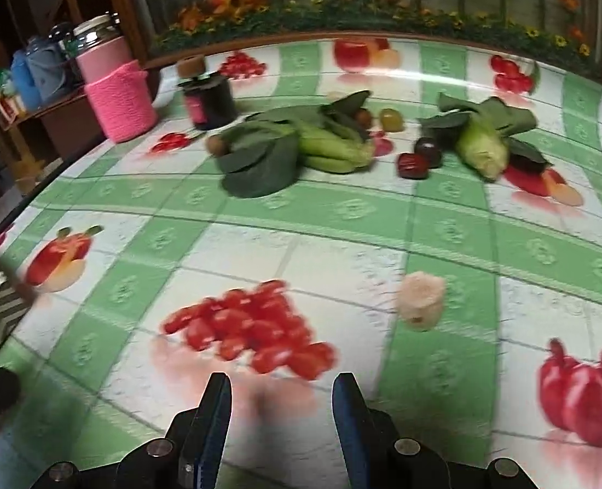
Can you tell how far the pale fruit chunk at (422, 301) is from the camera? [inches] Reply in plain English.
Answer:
Along the camera's viewing axis, the pale fruit chunk at (422, 301) is 5.8 inches out.
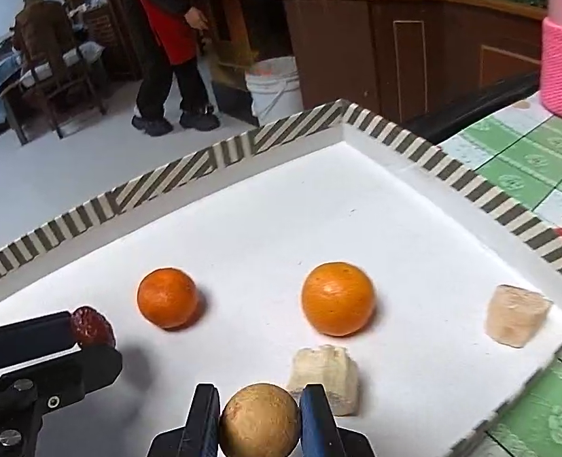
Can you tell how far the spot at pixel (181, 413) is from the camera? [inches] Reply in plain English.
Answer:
Along the camera's viewing axis, the spot at pixel (181, 413) is 6.7 inches out.
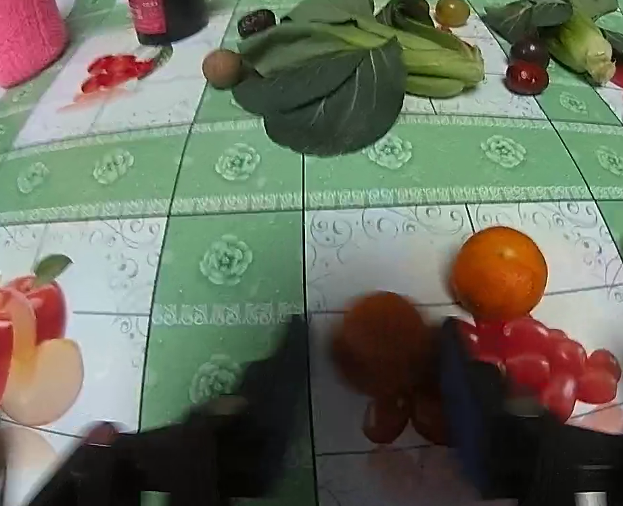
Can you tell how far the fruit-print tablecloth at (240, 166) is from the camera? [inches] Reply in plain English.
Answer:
Along the camera's viewing axis, the fruit-print tablecloth at (240, 166) is 7.3 inches out.
